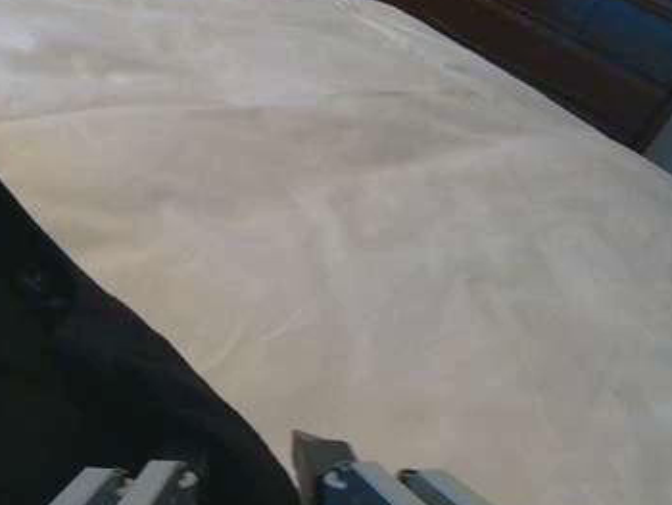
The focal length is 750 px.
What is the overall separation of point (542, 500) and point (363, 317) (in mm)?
122

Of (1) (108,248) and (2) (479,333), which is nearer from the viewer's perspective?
(1) (108,248)

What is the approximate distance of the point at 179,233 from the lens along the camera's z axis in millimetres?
388

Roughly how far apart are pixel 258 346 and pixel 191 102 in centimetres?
26.0

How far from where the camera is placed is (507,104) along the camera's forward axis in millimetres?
1129

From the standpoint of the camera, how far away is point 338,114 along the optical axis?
681 mm

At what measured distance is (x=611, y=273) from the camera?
653 millimetres

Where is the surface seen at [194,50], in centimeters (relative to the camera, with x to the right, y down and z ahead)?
(-12.9, -18.5, 68.4)

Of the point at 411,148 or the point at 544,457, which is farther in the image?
the point at 411,148

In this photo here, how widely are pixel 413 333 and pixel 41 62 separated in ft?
0.999

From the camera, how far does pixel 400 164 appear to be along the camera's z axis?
0.676 meters

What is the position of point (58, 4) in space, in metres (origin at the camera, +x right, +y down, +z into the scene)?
(-0.233, -0.210, 0.613)

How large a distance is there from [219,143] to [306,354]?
202 mm

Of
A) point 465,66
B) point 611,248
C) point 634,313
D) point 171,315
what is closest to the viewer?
point 171,315

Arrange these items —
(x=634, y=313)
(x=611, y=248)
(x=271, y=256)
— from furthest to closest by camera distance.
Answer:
1. (x=611, y=248)
2. (x=634, y=313)
3. (x=271, y=256)

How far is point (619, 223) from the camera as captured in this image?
2.666ft

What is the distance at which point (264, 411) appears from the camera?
1.014ft

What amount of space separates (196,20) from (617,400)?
0.563 meters

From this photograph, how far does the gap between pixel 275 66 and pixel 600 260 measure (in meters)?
0.345

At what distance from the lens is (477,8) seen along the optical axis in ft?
9.214

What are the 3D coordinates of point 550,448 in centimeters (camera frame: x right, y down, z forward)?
(10.2, 9.5, 38.0)

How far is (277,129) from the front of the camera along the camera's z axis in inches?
22.82

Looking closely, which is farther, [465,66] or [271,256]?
[465,66]
